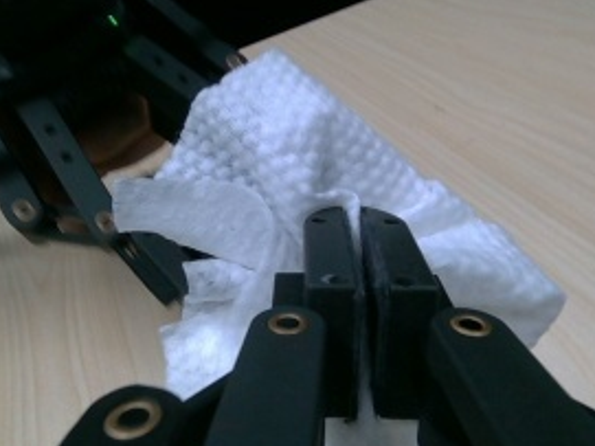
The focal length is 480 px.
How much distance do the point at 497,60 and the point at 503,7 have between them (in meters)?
0.102

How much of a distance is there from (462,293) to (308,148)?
50 millimetres

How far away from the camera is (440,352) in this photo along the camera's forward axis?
6.5 centimetres

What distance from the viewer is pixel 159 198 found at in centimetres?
11.5

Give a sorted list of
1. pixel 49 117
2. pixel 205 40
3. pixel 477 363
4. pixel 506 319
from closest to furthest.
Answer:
pixel 477 363
pixel 506 319
pixel 49 117
pixel 205 40

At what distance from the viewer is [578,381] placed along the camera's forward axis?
0.580 ft

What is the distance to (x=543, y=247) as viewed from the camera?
0.736 feet

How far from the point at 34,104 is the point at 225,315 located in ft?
0.291

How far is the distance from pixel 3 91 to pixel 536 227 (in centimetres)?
23.0

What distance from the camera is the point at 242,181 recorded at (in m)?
0.125

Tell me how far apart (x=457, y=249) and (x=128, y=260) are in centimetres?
9.5

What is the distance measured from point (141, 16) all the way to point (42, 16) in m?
0.033

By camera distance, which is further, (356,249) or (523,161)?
(523,161)

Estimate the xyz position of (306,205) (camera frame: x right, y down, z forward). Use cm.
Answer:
(0.2, -0.4, 11.1)

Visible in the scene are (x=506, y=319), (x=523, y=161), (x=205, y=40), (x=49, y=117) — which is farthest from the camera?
(x=523, y=161)

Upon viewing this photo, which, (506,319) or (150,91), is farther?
(150,91)

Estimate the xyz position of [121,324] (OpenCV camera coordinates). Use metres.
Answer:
(-0.088, 0.050, 0.240)

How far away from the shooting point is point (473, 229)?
116mm

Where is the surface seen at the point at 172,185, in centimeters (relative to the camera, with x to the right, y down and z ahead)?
(-3.0, -0.9, 11.5)

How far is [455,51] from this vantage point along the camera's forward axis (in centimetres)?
38.2

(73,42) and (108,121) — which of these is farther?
(108,121)

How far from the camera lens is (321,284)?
76mm

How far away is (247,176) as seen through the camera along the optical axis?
0.125 m
